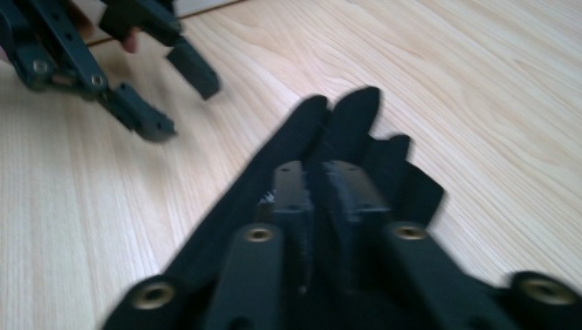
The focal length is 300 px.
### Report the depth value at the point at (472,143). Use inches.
7.7 in

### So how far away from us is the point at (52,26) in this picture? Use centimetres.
15.2 cm

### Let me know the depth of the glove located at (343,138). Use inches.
7.7 in

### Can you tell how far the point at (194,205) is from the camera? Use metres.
0.177 m

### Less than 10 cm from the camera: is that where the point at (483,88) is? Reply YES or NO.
NO

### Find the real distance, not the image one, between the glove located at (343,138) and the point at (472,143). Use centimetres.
8.6 cm

